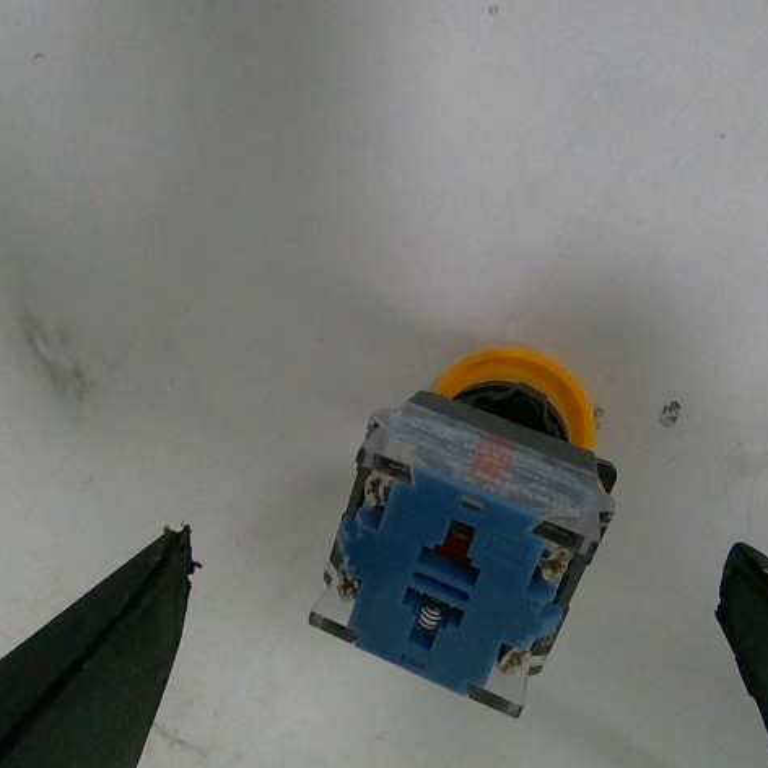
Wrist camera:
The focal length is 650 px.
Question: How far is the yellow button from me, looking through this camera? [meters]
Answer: 0.088

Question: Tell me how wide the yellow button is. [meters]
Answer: 0.035

